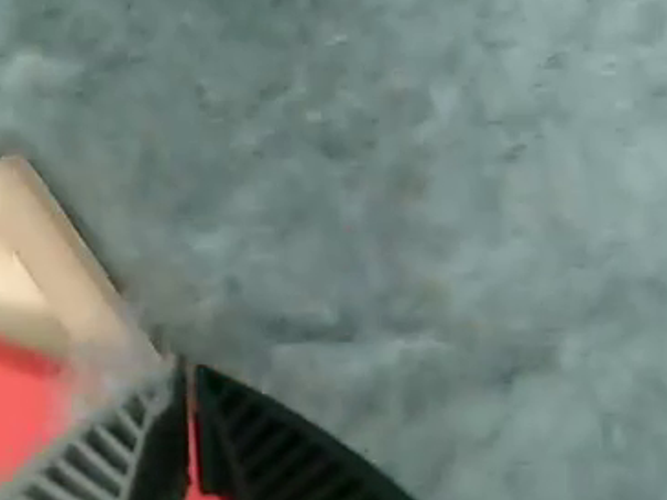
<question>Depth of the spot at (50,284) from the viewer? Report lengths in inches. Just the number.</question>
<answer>6.2</answer>
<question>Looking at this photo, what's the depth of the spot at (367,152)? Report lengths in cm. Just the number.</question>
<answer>15.5</answer>
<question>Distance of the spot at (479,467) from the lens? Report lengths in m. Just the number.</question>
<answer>0.163</answer>
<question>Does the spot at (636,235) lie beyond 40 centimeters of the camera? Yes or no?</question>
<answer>No</answer>
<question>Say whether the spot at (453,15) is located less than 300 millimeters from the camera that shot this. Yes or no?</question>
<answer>Yes</answer>
